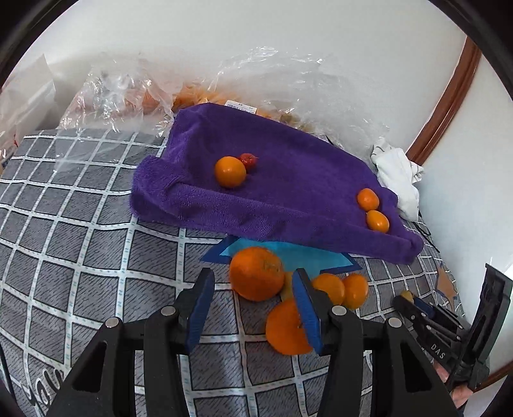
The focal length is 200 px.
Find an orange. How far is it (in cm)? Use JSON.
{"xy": [257, 277], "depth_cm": 12.7}
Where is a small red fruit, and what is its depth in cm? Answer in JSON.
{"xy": [248, 159], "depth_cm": 21.8}
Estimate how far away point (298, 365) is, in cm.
11.6
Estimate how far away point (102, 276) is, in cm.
10.5
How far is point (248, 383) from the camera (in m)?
0.10
